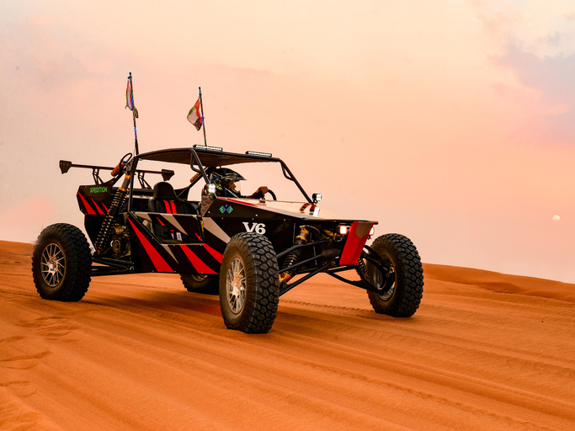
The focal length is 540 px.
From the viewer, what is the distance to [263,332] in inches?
198

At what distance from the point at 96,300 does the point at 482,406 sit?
5.82m

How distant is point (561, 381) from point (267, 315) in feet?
8.09

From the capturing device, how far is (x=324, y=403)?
10.4ft

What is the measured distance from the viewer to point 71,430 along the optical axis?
2.75m

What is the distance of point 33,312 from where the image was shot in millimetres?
5941

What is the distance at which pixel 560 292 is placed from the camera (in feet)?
33.5

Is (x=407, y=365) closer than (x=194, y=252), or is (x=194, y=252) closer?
(x=407, y=365)

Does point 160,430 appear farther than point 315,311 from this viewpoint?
No

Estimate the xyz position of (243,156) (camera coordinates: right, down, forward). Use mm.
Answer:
(-533, -713, 6544)

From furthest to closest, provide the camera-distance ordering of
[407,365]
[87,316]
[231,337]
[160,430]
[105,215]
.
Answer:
[105,215]
[87,316]
[231,337]
[407,365]
[160,430]

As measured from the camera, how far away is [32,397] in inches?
126

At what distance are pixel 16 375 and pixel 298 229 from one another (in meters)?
3.05

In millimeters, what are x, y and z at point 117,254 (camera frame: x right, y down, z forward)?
(-2325, 536, 7368)

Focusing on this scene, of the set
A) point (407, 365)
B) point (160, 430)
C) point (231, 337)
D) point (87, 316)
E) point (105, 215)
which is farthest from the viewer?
point (105, 215)

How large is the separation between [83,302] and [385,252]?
408 cm

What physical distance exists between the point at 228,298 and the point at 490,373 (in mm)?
2489

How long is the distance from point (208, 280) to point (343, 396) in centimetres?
573

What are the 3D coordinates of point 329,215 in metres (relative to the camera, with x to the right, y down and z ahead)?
(0.46, 0.00, 5.90)

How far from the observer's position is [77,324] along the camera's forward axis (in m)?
5.39

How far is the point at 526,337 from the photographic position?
5790 mm

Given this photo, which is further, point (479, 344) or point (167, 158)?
point (167, 158)

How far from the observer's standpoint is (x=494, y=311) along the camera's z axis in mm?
7613
